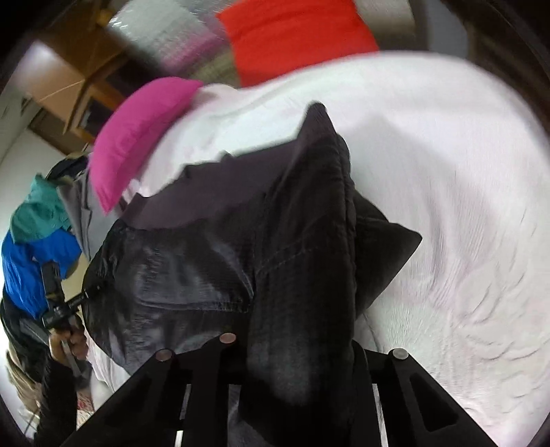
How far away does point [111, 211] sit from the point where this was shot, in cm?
about 52.2 centimeters
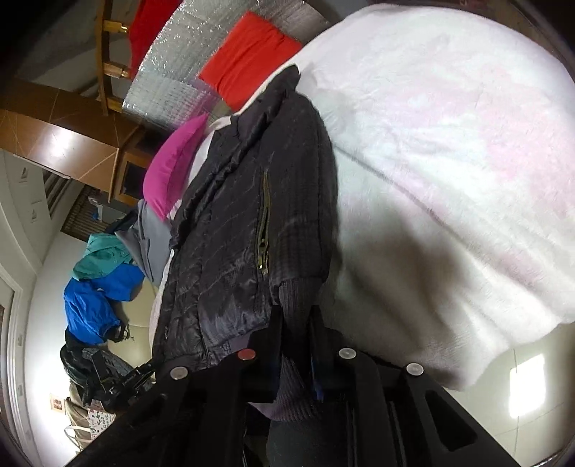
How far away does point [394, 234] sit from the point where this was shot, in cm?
about 13.1 centimeters
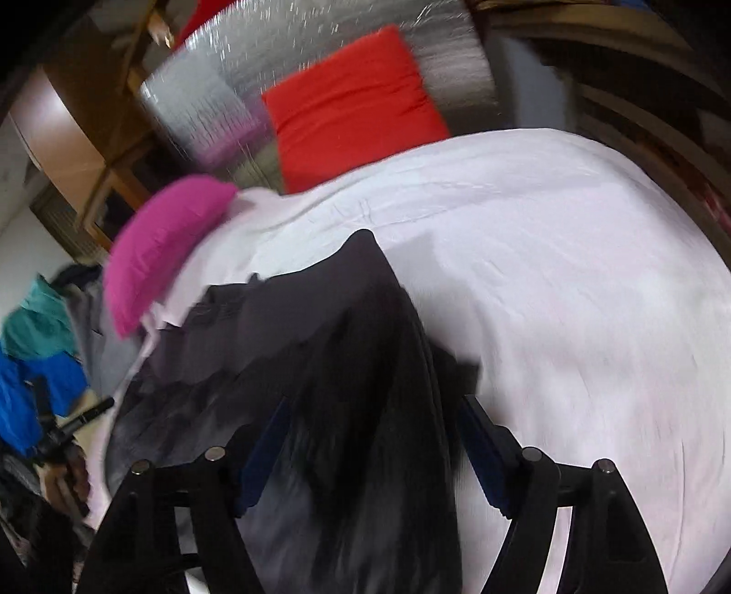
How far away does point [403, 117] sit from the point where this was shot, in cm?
about 45.7 centimeters
